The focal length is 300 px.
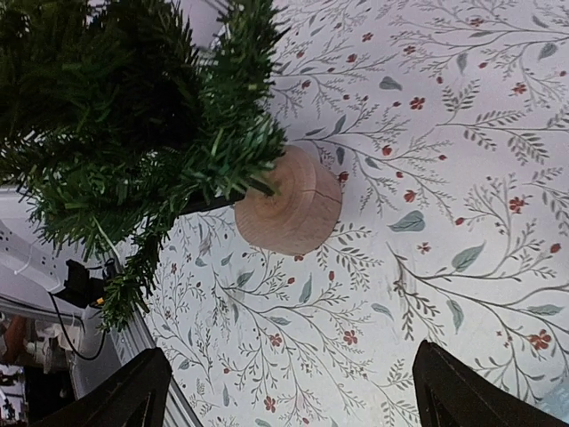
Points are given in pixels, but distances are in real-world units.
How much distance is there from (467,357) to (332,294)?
13.7cm

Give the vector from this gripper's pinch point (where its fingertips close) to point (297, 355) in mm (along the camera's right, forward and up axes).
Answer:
(10, 188, -91)

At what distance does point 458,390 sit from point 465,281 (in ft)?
0.549

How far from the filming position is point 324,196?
27.9 centimetres

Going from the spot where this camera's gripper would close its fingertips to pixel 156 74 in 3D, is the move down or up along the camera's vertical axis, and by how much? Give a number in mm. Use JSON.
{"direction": "up", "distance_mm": 125}

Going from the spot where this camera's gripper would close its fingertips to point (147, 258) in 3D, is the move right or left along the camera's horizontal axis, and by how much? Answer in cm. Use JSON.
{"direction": "left", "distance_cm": 9.7}

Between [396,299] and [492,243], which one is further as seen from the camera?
[396,299]

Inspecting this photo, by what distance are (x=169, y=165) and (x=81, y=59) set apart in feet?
0.278

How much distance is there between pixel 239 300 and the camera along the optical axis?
0.356 metres

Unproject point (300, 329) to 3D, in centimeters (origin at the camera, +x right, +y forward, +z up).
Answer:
(1.5, 28.9, -11.8)

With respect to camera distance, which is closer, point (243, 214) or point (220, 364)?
point (243, 214)

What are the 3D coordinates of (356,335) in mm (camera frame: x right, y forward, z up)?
(62, 250, -110)

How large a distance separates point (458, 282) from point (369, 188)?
12.4cm

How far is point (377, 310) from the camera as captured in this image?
0.246m

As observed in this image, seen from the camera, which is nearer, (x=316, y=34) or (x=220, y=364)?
(x=220, y=364)

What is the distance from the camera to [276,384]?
0.932ft

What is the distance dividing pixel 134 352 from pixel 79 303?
0.170 metres

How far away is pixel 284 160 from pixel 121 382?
0.830 feet

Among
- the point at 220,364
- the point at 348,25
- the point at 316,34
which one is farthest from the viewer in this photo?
the point at 316,34

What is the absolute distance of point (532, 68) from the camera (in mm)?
199

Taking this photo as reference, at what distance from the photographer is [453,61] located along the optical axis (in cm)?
25.8

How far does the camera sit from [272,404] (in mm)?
280

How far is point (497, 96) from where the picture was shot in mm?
220

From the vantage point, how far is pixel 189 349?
0.389 metres

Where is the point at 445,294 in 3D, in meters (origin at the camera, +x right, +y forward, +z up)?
(0.127, 0.212, -0.066)

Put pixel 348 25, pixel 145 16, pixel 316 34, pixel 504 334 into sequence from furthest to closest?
pixel 316 34 > pixel 348 25 > pixel 504 334 > pixel 145 16

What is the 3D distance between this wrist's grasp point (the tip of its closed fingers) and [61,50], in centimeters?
16.0
